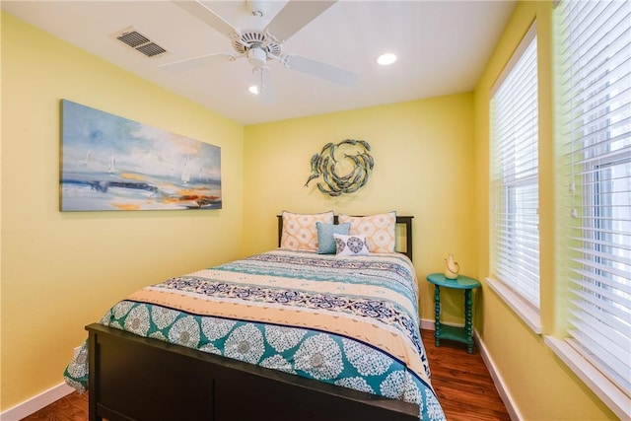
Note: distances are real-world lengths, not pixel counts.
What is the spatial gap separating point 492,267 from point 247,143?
3.27 metres

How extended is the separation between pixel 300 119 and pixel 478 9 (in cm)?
222

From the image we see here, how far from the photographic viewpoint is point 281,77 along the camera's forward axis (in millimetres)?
2402

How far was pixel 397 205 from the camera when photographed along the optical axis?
9.80 feet

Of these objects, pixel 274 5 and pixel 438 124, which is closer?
pixel 274 5

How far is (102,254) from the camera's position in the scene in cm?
210

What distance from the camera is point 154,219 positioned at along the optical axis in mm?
2523

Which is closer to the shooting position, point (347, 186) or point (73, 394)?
point (73, 394)

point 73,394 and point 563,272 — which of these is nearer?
point 563,272

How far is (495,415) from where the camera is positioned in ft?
5.34

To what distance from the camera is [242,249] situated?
3.79 m

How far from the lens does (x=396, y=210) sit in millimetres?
2990

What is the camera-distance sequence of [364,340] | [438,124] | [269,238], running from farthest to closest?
[269,238], [438,124], [364,340]

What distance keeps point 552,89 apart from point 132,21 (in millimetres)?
2396

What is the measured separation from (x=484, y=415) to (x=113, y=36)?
3504 millimetres

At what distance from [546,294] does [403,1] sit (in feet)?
5.64

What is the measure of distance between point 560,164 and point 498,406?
1.58 metres

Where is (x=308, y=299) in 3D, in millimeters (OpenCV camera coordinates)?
(-38, 459, 1354)

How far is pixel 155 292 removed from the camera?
1.49 m

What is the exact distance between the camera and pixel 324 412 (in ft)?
3.19

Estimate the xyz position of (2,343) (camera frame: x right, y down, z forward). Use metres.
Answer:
(-1.91, 0.81, 1.60)

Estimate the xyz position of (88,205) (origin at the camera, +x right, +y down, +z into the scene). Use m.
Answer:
(-1.73, -0.04, 1.99)

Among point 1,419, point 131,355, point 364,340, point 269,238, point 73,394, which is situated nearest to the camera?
point 364,340
